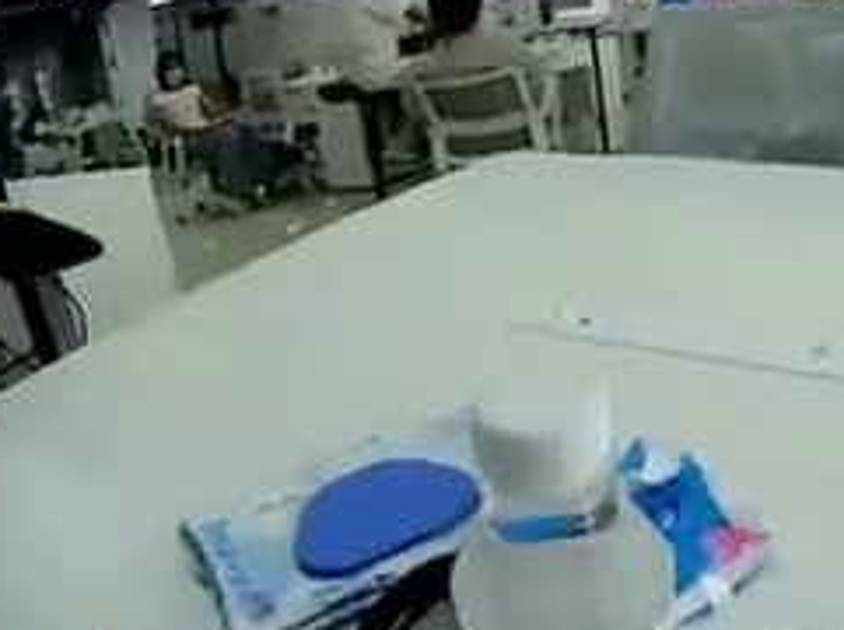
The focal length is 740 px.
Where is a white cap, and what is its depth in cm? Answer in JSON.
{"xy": [537, 439], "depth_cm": 16.5}
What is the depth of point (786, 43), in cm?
111.0
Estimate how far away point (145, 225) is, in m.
2.244
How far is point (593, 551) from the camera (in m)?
0.185
